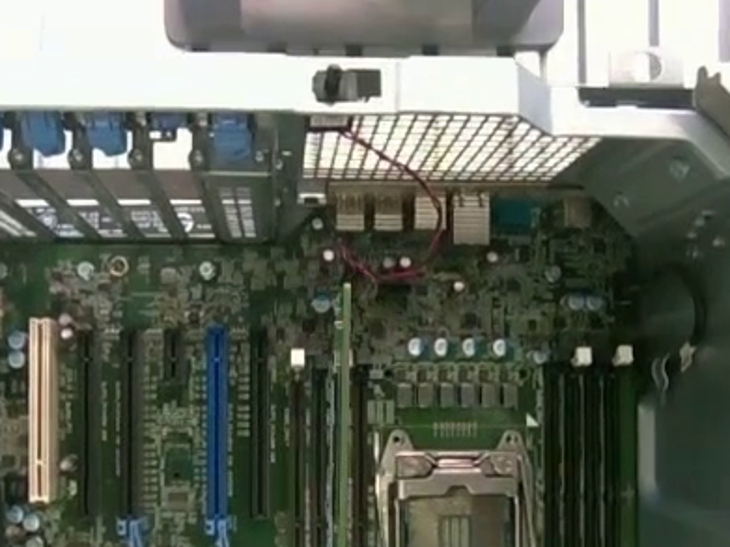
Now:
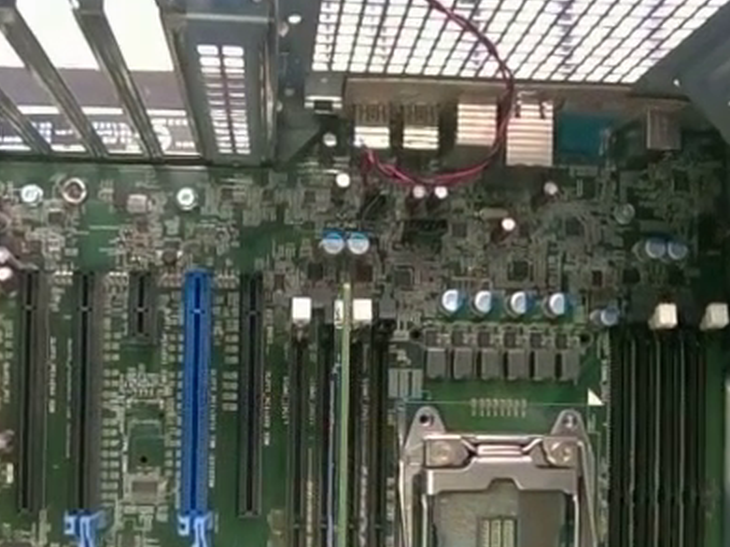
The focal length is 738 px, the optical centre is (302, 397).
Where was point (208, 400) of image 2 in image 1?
[226, 428]
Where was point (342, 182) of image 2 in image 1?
[328, 256]
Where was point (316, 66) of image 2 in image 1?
[305, 176]
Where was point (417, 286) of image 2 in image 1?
[388, 335]
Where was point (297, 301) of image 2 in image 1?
[295, 351]
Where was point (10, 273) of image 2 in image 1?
[71, 333]
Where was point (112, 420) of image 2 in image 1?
[152, 445]
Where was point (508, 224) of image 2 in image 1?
[459, 286]
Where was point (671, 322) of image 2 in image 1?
[587, 361]
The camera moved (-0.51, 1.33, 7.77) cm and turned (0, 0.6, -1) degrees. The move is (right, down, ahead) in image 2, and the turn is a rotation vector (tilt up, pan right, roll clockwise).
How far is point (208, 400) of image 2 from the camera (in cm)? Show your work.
Match in image 1: (226, 428)
Lens distortion: small
Corrected for the turn = (226, 428) rotated by (0, -0.6, 1) degrees = (218, 427)
Disparity in y = 427 - 400 = 27 px
Pixels from centre = 427 - 397 = 30 px
Depth = (focal length × move down - pixels from centre × move ahead) / disparity = (738 × 1.33 - 30 × 7.77) / 27 = (981.54 - 233.1) / 27 = 748.44 / 27 = 27.7 cm
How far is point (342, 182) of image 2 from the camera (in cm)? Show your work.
Match in image 1: (328, 256)
Lens distortion: small
Corrected for the turn = (328, 256) rotated by (0, -0.6, 1) degrees = (323, 256)
Disparity in y = 256 - 182 = 74 px
Pixels from centre = 256 - 397 = -141 px
Depth = (focal length × move down - pixels from centre × move ahead) / disparity = (738 × 1.33 - (-141) × 7.77) / 74 = (981.54 - (-1095.57)) / 74 = 2077.11 / 74 = 28.1 cm
